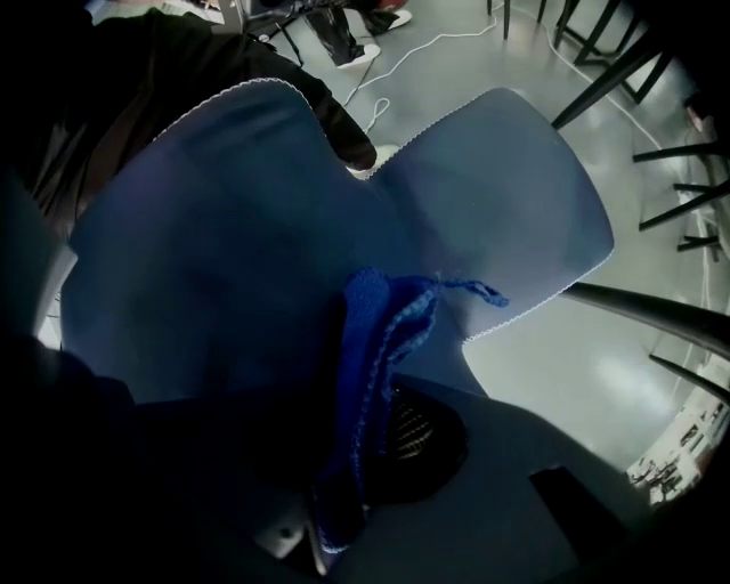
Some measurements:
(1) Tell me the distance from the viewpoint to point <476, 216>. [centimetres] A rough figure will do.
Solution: ~25 centimetres
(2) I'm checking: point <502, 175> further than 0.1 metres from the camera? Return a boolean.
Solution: true
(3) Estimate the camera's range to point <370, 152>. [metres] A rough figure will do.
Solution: ~0.59 metres
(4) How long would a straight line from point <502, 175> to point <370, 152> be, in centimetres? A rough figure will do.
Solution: ~55 centimetres
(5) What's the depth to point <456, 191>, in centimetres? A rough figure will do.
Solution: ~25 centimetres
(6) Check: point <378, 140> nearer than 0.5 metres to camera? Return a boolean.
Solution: false
